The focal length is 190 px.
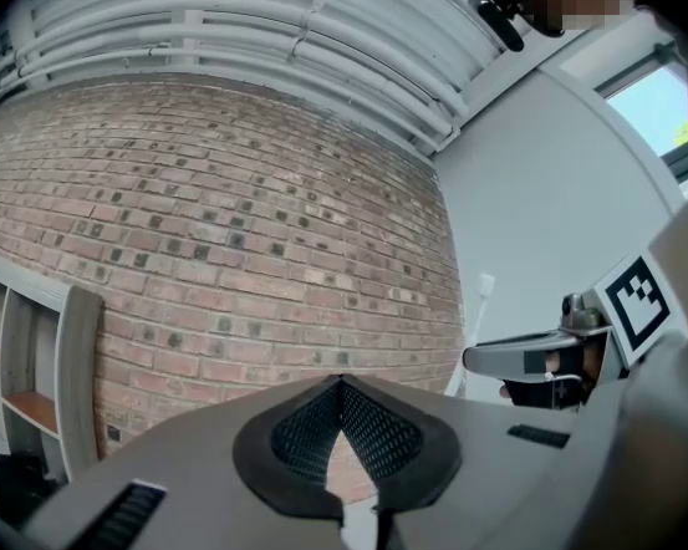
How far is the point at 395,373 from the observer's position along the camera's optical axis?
1.902 ft

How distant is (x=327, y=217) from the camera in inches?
25.21

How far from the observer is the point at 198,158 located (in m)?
0.47

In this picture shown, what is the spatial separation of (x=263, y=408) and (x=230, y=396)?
1.426 ft

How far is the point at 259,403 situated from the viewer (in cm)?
6.9

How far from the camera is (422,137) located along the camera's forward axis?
985mm

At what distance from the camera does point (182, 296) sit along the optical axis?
0.37 meters

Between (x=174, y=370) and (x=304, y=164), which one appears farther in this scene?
(x=304, y=164)

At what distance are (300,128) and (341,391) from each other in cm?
98.6

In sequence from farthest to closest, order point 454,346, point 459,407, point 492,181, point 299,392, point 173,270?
1. point 492,181
2. point 454,346
3. point 173,270
4. point 299,392
5. point 459,407

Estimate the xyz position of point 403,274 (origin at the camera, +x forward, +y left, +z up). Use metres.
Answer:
(0.733, -0.238, 0.004)

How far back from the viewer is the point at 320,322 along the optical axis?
1.694 ft

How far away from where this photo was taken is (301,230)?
57.7 cm

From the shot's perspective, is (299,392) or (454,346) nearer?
(299,392)

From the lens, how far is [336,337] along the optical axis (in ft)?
1.72

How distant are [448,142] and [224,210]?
130.9cm

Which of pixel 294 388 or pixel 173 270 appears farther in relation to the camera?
pixel 173 270

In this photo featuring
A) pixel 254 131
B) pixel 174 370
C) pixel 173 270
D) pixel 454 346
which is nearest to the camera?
pixel 174 370

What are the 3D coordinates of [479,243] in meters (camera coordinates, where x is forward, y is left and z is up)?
(0.897, -0.735, 0.180)

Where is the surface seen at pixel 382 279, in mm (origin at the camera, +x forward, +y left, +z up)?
(673, -140, -15)

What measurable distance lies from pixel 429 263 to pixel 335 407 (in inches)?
34.01

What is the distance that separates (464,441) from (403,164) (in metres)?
1.27

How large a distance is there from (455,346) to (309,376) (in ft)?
2.31
